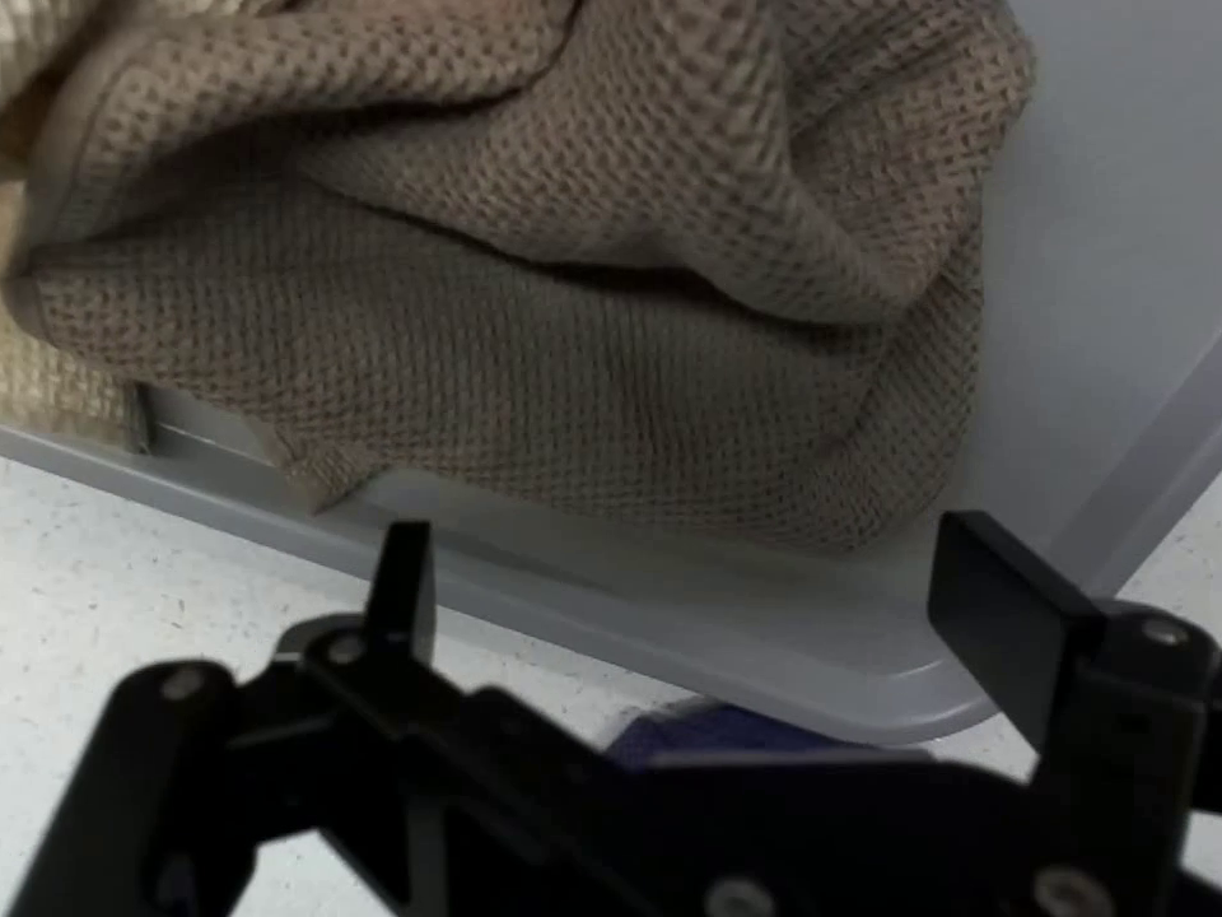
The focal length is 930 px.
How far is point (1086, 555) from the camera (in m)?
0.311
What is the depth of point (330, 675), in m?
0.108
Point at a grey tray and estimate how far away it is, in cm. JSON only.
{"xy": [1147, 345], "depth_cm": 28.8}
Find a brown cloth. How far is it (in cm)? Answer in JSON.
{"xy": [547, 243], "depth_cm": 19.9}
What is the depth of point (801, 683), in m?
0.330
